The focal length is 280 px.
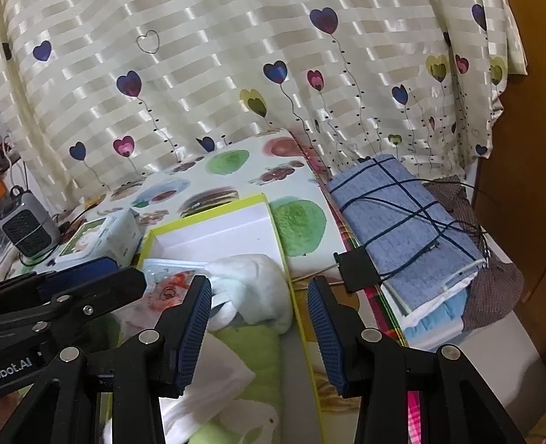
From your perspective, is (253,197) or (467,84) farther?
(467,84)

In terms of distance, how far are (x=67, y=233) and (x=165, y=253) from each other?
1.119ft

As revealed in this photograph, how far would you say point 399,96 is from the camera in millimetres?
548

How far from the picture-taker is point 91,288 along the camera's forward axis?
0.362 feet

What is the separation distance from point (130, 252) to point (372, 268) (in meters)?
0.294

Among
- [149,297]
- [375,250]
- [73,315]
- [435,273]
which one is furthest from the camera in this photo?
[375,250]

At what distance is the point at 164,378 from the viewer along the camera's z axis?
6.3 cm

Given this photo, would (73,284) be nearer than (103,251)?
Yes

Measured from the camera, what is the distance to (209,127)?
1.880 feet

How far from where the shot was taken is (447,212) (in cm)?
49.4

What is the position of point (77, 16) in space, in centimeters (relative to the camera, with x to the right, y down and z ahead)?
(-42.6, -45.5, 36.4)

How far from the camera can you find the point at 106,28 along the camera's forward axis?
394mm

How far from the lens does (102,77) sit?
468 mm

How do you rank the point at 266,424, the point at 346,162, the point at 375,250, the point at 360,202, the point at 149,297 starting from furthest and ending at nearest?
the point at 346,162
the point at 360,202
the point at 375,250
the point at 149,297
the point at 266,424

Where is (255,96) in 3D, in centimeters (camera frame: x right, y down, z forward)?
(-3.4, -26.8, 54.7)

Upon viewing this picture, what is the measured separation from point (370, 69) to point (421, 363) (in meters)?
0.619

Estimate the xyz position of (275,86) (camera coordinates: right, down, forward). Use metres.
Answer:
(0.008, -0.268, 0.501)

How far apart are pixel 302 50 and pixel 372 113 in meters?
0.226

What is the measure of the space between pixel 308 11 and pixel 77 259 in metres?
0.603

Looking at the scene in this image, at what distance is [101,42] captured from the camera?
415 millimetres

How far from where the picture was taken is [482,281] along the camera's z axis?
0.431m

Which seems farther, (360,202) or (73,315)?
(360,202)

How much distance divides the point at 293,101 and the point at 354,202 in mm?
246
